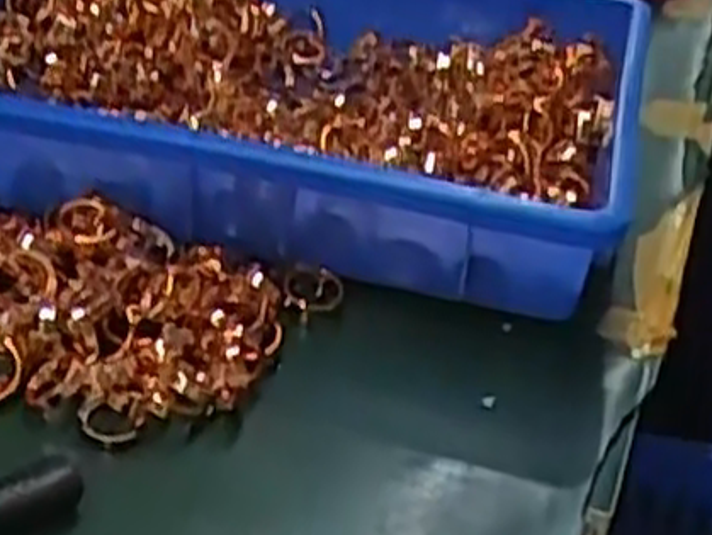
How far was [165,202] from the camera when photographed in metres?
0.55

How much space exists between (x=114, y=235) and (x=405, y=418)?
0.471 ft

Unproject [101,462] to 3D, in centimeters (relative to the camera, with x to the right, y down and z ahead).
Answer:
(-9.3, 7.1, 45.5)

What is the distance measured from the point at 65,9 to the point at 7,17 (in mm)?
37

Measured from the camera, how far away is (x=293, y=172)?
522 millimetres

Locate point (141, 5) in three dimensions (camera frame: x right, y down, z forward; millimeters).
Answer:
(-114, -139, 670)

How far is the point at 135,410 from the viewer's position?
46.7 cm

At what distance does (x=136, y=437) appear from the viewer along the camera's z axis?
46.4 cm

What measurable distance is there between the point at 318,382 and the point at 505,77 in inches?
8.89

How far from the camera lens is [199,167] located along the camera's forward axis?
53.3 centimetres

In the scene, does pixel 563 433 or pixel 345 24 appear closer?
pixel 563 433

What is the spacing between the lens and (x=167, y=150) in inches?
20.84

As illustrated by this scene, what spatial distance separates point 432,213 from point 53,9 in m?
0.28

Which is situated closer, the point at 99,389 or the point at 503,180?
the point at 99,389

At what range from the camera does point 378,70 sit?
0.70m

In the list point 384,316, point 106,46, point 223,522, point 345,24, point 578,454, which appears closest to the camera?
point 223,522

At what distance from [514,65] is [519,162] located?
8.6 centimetres

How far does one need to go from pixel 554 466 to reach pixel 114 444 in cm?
16.7

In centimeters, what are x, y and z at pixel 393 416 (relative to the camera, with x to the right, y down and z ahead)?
(1.5, 5.9, 49.7)

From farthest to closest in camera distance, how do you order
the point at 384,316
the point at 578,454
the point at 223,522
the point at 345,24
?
1. the point at 345,24
2. the point at 384,316
3. the point at 578,454
4. the point at 223,522

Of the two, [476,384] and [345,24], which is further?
[345,24]

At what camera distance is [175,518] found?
17.31 inches

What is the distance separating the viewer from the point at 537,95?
2.101ft
